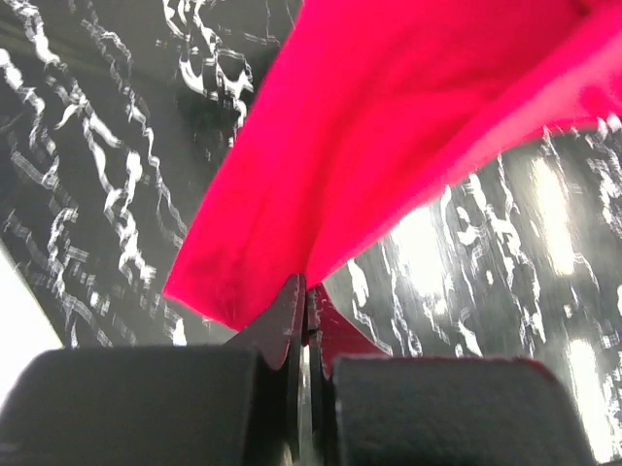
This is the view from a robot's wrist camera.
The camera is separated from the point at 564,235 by 35 cm.
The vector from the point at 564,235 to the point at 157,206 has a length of 37 cm.
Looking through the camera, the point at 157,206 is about 33 cm away.
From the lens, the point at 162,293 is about 35 cm away.
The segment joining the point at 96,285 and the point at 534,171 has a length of 41 cm.
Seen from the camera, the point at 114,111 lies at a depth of 31 cm.
